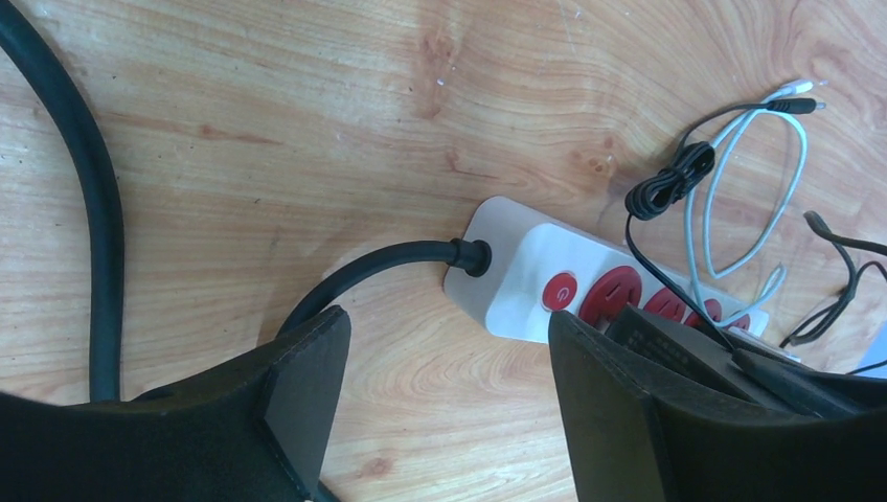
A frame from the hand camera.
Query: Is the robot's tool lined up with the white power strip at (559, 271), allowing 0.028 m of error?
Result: No.
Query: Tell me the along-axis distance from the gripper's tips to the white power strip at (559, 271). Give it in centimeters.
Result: 2.1
